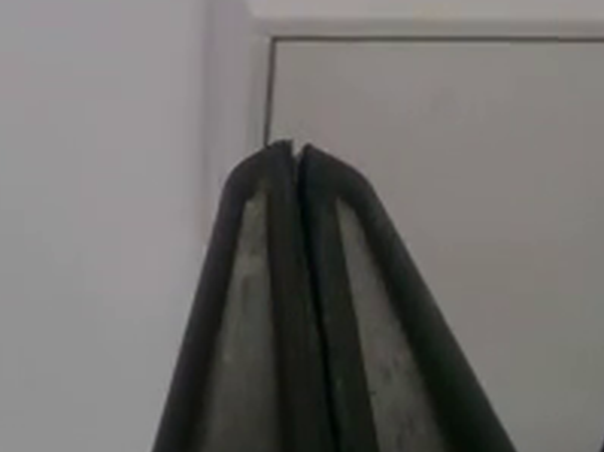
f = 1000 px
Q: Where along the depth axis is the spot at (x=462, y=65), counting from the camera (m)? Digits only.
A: 0.494
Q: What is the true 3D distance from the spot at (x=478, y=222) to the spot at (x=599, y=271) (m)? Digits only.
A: 0.093
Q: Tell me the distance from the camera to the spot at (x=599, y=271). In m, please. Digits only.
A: 0.602
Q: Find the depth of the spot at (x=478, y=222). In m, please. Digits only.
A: 0.558
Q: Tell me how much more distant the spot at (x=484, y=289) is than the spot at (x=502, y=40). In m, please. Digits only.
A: 0.100
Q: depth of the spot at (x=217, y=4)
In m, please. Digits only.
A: 0.690
